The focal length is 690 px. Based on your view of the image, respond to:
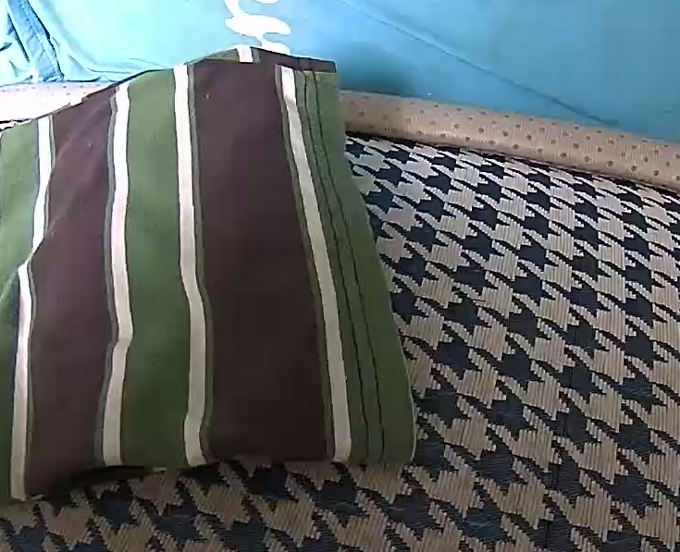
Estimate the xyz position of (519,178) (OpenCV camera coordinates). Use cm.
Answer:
(9.4, -5.3, 35.3)

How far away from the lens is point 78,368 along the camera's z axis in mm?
240

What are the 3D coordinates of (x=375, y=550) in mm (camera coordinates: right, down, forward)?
(12, 87, 209)

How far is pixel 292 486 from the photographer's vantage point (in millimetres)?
226

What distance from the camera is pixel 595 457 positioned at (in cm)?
23.0

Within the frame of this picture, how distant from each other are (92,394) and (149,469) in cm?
3.5

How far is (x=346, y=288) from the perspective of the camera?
0.838 ft

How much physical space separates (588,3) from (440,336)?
0.736ft

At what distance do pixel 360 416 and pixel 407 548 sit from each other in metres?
0.047

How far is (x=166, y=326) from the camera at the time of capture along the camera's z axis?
9.68 inches

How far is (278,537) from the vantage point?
21.3cm

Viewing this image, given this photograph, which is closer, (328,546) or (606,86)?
(328,546)

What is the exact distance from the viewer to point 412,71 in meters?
0.392

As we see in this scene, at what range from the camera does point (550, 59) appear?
1.211ft

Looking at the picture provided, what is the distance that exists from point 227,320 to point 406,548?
10.2 cm

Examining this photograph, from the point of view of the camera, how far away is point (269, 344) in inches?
9.45

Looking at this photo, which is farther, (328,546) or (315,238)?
(315,238)

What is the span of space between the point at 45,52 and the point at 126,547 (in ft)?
1.167

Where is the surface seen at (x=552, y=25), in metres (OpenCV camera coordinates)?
(0.121, -0.147, 0.363)

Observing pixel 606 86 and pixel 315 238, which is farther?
pixel 606 86

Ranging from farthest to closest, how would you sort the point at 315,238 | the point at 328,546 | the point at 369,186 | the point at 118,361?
1. the point at 369,186
2. the point at 315,238
3. the point at 118,361
4. the point at 328,546

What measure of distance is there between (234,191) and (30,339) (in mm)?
101

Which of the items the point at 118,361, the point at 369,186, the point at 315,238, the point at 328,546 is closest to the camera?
the point at 328,546
